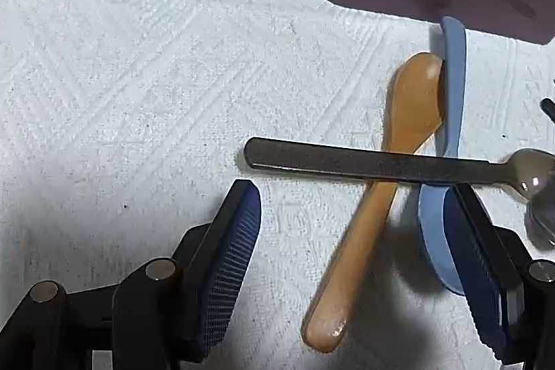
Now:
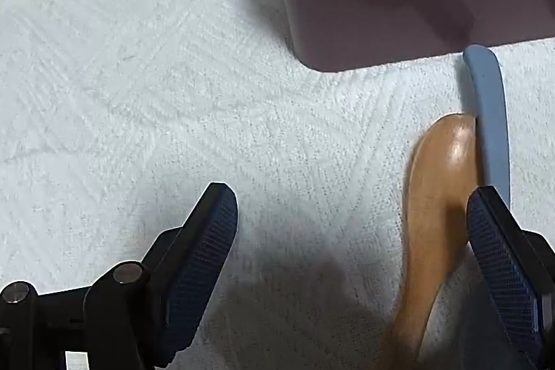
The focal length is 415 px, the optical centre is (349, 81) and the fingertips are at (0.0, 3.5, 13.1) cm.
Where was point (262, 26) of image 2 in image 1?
out of view
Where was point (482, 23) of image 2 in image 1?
[453, 5]
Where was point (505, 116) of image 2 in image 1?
[464, 67]
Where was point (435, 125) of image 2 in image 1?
[414, 57]
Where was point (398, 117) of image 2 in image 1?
[387, 47]
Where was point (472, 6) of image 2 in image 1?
out of view
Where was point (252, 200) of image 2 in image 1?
[274, 71]
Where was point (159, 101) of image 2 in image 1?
out of view
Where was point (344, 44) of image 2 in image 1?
out of view
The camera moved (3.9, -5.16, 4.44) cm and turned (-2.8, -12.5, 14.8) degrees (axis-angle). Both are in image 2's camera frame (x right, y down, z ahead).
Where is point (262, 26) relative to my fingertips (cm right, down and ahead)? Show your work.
Match in image 1: out of view, so can't triangulate
Depth by eye ≈ 19.1 cm
Right of the camera = (x - centre x) × depth / focal length = (262 - 349) × 19.1 / 415 = -4.0 cm
Down from the camera = (y - centre y) × depth / focal length = (26 - 81) × 19.1 / 415 = -2.5 cm
From the fingertips = (right, down, depth) - fingertips = (-4.0, -2.5, 19.1) - (0.0, 3.5, 13.1) = (-4.0, -6.0, 6.0) cm
Between the fingers? no
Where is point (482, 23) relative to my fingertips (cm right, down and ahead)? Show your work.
Match in image 1: (453, 5)
Lens distortion: small
Corrected for the turn = (453, 5) rotated by (2.8, 12.5, -14.8) degrees = (529, -62)
Disparity in y = -62 - 23 = -85 px
Pixels from centre = -62 - 81 = -143 px
Depth = (focal length × move down - pixels from centre × move ahead) / disparity = (415 × (-5.16) - (-143) × 4.44) / (-85) = (-2141.4 - (-634.92)) / (-85) = -1506.48 / (-85) = 17.7 cm
Right of the camera ≈ 5.9 cm
Down from the camera ≈ -2.6 cm
From the fingertips = (right, down, depth) - fingertips = (5.9, -2.6, 17.7) - (0.0, 3.5, 13.1) = (5.9, -6.1, 4.6) cm
Between the fingers? no
